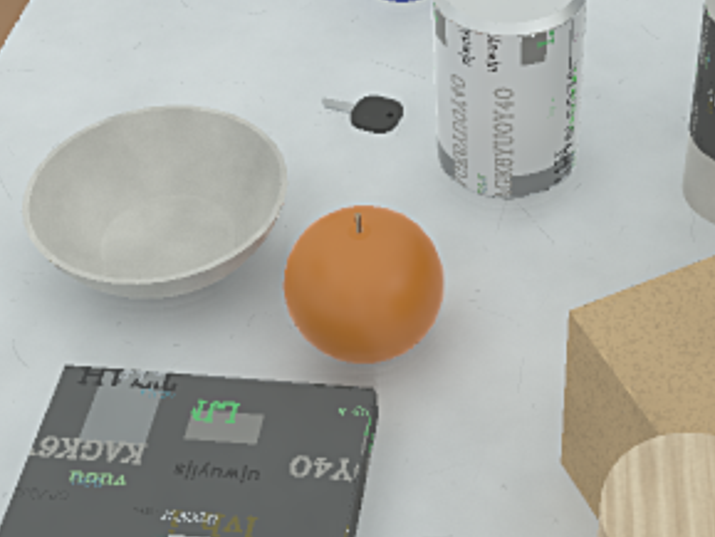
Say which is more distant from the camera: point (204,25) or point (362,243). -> point (204,25)
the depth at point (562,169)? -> approximately 71.4 cm
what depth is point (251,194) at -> approximately 71.4 cm
